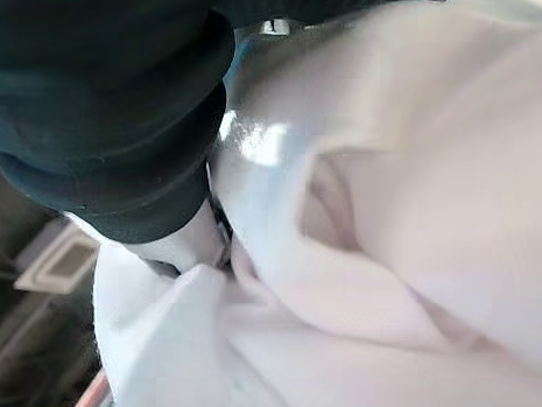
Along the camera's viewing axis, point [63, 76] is 4.9 cm out.
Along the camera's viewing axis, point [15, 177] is 6.6 cm out.
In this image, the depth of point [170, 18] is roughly 5.3 cm.
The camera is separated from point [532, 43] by 7.7 cm.
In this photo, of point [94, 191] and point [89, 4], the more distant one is point [94, 191].
